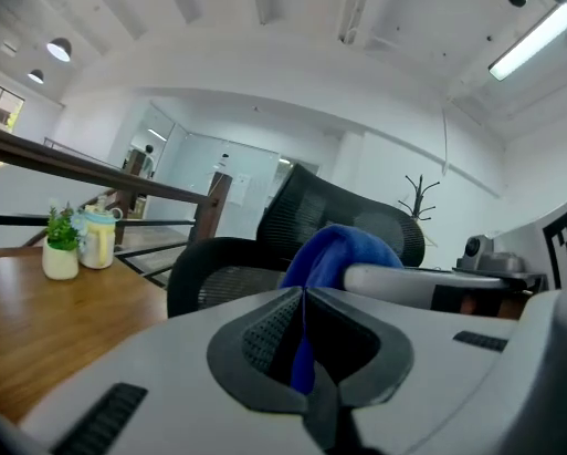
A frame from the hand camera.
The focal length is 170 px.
the depth at pixel (163, 300) (cm)? Format: JSON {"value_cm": 42.0}
In this picture, how far from the camera is the chair at pixel (326, 205) (cm)? Format: JSON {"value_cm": 28.7}
Of pixel (186, 88) and pixel (282, 215), which is a longer way from the camera? Format: JSON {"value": "pixel (186, 88)"}
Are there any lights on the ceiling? Yes, there are lights on the ceiling.
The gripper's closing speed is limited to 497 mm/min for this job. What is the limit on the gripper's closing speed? 497 mm/min
how far away is pixel (412, 213) from the camera in this shot
I need it in cm. Format: JSON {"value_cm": 118.1}
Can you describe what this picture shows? A wide-angle view of a white-walled room shows a dark gripper in front, a blue cloth, a black mesh chair and a wooden table with a small potted plant.
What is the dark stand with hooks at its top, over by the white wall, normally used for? Hanging coats and hats
